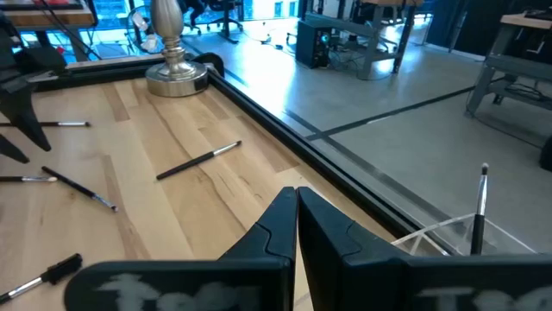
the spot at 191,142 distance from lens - 1.4 feet
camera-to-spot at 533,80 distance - 7.7 feet
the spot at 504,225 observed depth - 4.7 feet
